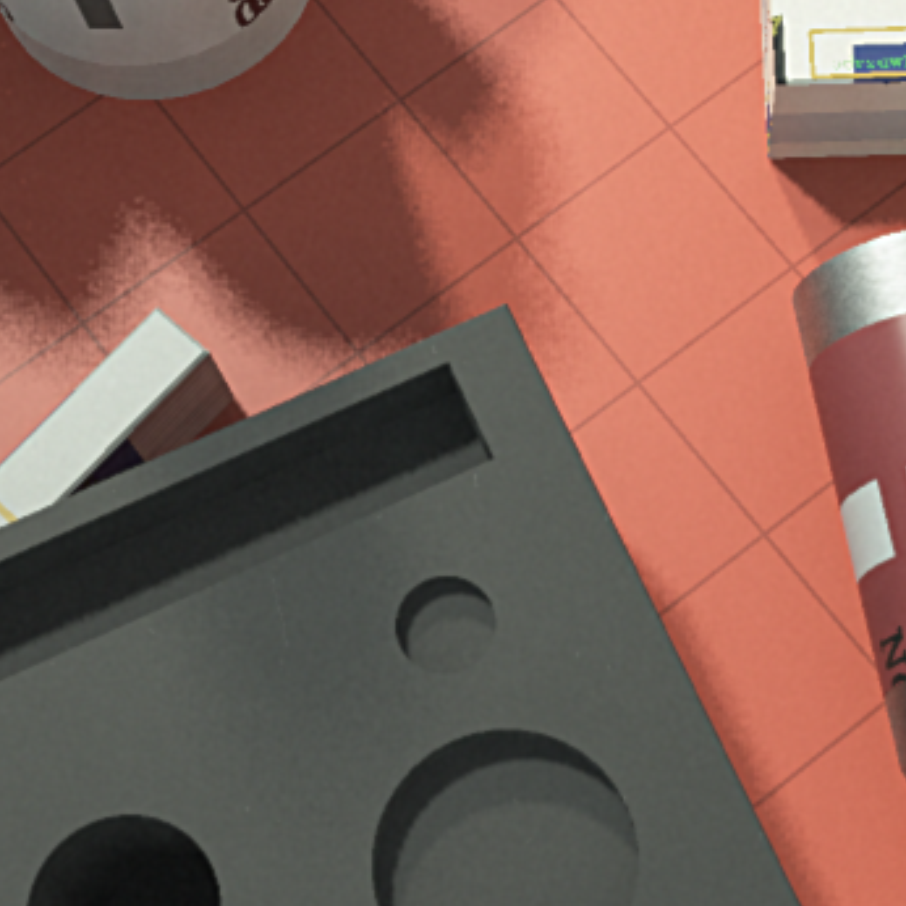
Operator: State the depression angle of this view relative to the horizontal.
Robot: Roughly 71 deg
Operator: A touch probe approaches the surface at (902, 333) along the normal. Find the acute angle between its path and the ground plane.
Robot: Roughly 71 deg
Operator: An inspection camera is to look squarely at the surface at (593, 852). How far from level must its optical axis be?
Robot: Roughly 90 deg
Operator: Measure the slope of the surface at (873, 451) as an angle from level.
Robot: Roughly 48 deg
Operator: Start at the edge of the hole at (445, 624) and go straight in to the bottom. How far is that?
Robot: Roughly 0.004 metres
